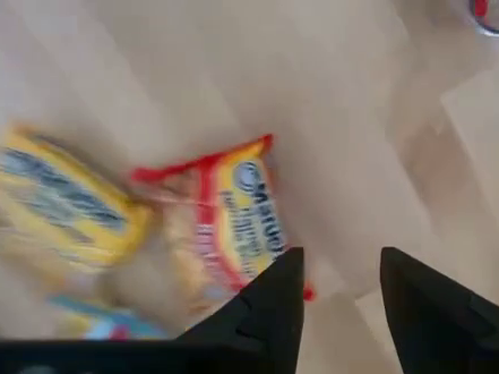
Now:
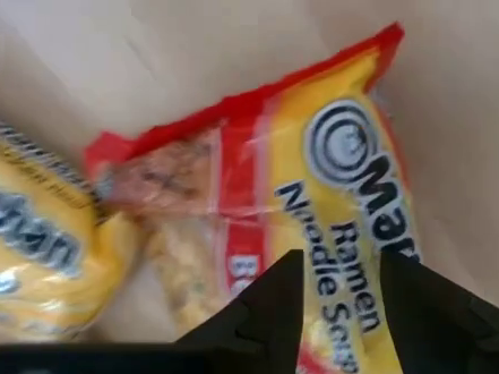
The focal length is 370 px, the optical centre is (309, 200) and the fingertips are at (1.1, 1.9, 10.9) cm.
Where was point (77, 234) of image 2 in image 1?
[124, 213]
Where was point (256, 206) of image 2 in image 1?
[211, 201]
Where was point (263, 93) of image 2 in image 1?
[216, 155]
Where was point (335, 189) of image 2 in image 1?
[244, 194]
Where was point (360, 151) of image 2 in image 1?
[255, 179]
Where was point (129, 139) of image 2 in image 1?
[151, 171]
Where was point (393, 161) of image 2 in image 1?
[267, 184]
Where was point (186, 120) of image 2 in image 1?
[184, 164]
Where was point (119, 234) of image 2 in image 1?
[144, 214]
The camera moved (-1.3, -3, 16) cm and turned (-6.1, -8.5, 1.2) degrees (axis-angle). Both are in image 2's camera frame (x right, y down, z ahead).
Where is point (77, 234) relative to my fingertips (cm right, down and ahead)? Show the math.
In image 1: (124, 213)
Lens distortion: small
With the camera's turn undone = (124, 213) rotated by (6.1, 8.5, -1.2) degrees = (188, 177)
Disparity in x = 188 - 77 = 111 px
Pixels from centre = 188 - 309 = -121 px
Depth = (focal length * move right - pixels from centre * move ahead) / disparity = (370 * (-1.3) - (-121) * 16) / 111 = (-481 - (-1936)) / 111 = 1455 / 111 = 13.1 cm
Right of the camera = (x - centre x) * depth / focal length = (77 - 309) * 13.1 / 370 = -8.2 cm
Down from the camera = (y - centre y) * depth / focal length = (234 - 200) * 13.1 / 370 = 1.2 cm
From the fingertips = (right, down, depth) - fingertips = (-8.2, 1.2, 13.1) - (1.1, 1.9, 10.9) = (-9.3, -0.7, 2.2) cm
Between the fingers? no
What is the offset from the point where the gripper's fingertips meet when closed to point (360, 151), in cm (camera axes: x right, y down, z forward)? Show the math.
In image 1: (255, 179)
Lens distortion: small
With the camera's turn undone = (255, 179) rotated by (6.1, 8.5, -1.2) degrees = (309, 140)
Disparity in x = 309 - 360 = -51 px
Pixels from centre = 309 - 309 = 0 px
Depth = (focal length * move right - pixels from centre * move ahead) / disparity = (370 * (-1.3) - 0 * 16) / (-51) = (-481 - 0) / (-51) = -481 / (-51) = 9.4 cm
Right of the camera = (x - centre x) * depth / focal length = (360 - 309) * 9.4 / 370 = 1.3 cm
Down from the camera = (y - centre y) * depth / focal length = (151 - 200) * 9.4 / 370 = -1.2 cm
From the fingertips = (right, down, depth) - fingertips = (1.3, -1.2, 9.4) - (1.1, 1.9, 10.9) = (0.2, -3.1, -1.5) cm
Between the fingers? no
